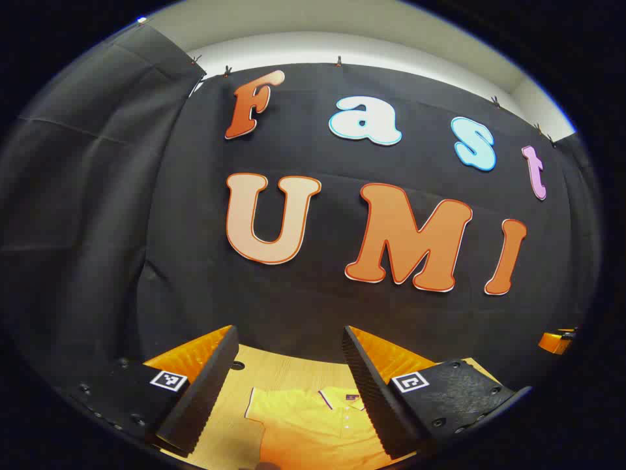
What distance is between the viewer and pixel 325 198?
607 millimetres

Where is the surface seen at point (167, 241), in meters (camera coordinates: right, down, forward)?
(-0.513, 0.024, 0.608)

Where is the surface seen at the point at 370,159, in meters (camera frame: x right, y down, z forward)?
(0.173, -0.253, 0.569)

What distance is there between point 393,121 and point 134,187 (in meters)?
0.898

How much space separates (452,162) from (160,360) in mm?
761

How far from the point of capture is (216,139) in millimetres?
661

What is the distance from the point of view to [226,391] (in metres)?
0.371

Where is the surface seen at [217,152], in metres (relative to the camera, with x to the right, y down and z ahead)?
(-0.346, -0.355, 0.663)

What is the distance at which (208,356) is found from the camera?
3.58 inches

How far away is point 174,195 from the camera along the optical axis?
0.618m

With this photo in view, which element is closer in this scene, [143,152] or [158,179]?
[143,152]

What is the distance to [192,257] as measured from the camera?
63.2 centimetres

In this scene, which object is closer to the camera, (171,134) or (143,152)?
(143,152)

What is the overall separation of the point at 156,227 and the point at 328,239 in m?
0.608

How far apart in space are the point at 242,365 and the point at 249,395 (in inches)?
6.10

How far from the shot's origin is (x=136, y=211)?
52.9 centimetres

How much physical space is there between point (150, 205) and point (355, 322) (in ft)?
2.869

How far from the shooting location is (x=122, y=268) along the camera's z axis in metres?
0.479

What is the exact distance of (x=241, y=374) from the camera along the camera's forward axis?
0.471 m

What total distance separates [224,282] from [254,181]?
1.348 feet
